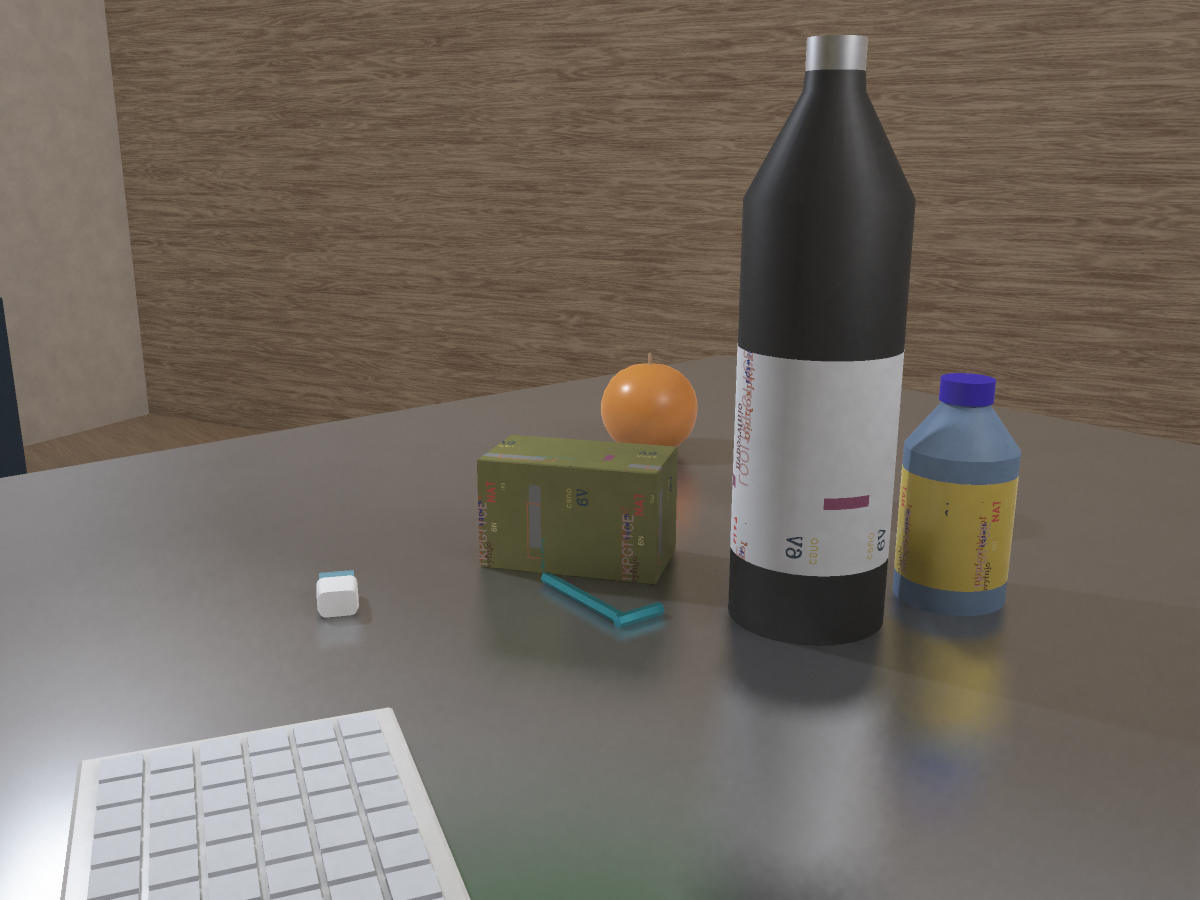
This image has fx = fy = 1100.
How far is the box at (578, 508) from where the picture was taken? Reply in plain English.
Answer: Relative to the camera, the box at (578, 508) sits at a depth of 26.5 inches.
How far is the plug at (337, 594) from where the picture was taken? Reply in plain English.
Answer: Relative to the camera, the plug at (337, 594) sits at a depth of 24.5 inches.
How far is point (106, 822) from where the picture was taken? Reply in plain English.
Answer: Relative to the camera, point (106, 822) sits at a depth of 16.0 inches.
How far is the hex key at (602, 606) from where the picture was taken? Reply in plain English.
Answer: Relative to the camera, the hex key at (602, 606) sits at a depth of 24.6 inches.
